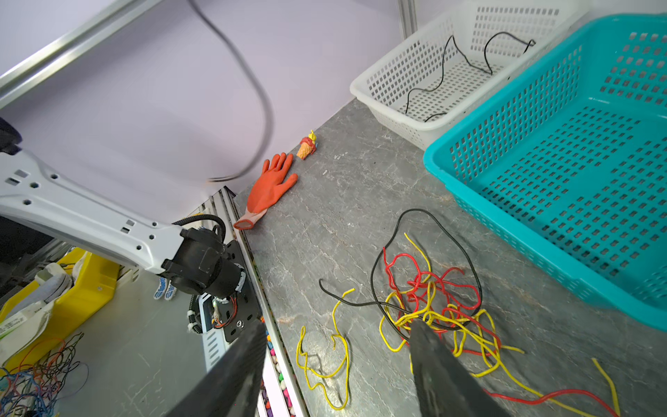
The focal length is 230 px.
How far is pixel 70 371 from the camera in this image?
507 mm

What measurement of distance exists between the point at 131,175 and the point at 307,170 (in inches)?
16.46

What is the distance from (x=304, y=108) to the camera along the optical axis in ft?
2.27

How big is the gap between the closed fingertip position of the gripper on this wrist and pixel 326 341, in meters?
0.29

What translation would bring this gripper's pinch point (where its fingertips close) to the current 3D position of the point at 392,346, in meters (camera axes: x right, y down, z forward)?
(0.074, 0.129, 0.213)

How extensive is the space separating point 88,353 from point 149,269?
405 mm

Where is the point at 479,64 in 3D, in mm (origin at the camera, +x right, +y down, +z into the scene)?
(330, -297, 544)

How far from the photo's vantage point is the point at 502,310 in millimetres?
283

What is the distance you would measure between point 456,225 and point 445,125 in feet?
0.48

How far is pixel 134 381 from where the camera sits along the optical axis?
43.2 centimetres

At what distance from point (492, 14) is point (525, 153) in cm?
32.2

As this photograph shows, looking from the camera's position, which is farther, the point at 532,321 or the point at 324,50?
the point at 324,50

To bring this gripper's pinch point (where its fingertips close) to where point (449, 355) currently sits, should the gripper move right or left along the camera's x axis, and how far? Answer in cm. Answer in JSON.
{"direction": "right", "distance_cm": 3.4}

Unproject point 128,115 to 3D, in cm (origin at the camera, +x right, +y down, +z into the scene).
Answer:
(-44.7, -16.9, 50.0)

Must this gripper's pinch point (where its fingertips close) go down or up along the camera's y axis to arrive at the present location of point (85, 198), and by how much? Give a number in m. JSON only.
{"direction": "up", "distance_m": 0.053}

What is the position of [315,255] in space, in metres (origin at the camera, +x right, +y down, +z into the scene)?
(-0.039, 0.096, 0.433)

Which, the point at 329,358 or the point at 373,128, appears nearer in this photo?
the point at 329,358

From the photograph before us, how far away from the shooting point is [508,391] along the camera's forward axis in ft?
0.80

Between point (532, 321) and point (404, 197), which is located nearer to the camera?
point (532, 321)

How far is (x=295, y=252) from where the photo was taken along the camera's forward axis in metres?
0.46

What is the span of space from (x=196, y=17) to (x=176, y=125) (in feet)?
0.72

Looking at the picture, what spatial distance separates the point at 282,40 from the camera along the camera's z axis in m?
0.58

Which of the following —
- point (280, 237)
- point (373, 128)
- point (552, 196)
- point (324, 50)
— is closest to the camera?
point (552, 196)

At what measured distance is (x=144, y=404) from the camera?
397mm

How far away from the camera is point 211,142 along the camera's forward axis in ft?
2.00

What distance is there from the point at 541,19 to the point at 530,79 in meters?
0.21

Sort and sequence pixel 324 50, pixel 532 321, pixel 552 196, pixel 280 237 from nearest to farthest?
1. pixel 532 321
2. pixel 552 196
3. pixel 280 237
4. pixel 324 50
